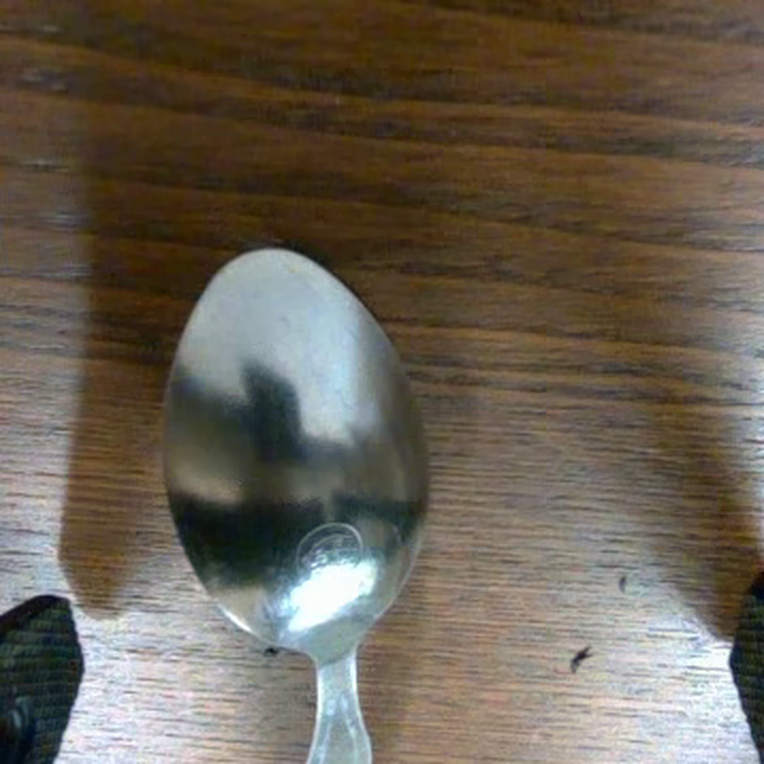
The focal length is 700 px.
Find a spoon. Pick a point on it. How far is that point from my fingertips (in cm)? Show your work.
Where the fingertips would meet: pixel (405, 631), depth ≈ 9.5 cm
Spoon: pixel (293, 430), depth ≈ 7.1 cm
Ahead = object depth − fingertip depth = 7.1 − 9.5 = -2.4 cm
Right of the fingertips ≈ -1.1 cm
Down from the fingertips ≈ -2.9 cm
Straight-line distance = √(ahead² + right² + down²) = √((-2.4)² + (-1.1)² + (-2.9)²) = 3.9 cm
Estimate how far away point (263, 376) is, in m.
0.070
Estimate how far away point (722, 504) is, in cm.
8.7
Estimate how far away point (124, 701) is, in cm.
11.2
